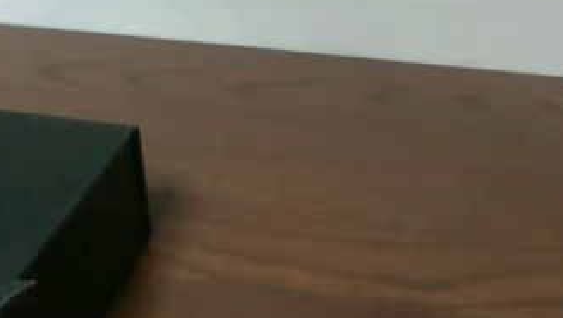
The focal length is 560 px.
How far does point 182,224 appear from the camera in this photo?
1.229ft

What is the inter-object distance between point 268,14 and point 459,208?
31.3cm

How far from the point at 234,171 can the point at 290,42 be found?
0.237m

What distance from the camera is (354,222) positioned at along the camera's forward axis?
379 mm

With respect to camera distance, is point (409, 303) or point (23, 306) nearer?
point (23, 306)

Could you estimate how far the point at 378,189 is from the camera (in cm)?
40.9

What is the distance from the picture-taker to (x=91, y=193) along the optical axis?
0.276m

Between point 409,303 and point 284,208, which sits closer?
point 409,303

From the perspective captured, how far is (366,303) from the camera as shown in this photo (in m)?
0.321

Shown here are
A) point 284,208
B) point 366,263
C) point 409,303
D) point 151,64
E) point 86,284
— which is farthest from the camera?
point 151,64

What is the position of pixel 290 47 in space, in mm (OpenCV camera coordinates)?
(11, -125, 615)

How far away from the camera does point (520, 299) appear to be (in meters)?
0.323

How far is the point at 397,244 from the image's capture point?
36.0cm

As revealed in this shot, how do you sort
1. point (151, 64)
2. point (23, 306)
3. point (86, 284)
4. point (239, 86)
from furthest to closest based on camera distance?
point (151, 64)
point (239, 86)
point (86, 284)
point (23, 306)

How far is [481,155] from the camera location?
0.449 metres

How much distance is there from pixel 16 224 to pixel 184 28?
1.346 ft

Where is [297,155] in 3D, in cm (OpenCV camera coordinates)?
(1.3, -0.3, 44.3)

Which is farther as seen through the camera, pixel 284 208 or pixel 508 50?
pixel 508 50

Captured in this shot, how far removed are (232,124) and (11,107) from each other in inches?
7.71

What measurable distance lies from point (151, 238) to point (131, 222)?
0.038 meters

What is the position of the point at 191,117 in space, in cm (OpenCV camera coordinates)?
(-7.8, -3.6, 48.8)

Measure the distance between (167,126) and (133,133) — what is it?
16.5 cm

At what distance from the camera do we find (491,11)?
55.4 cm
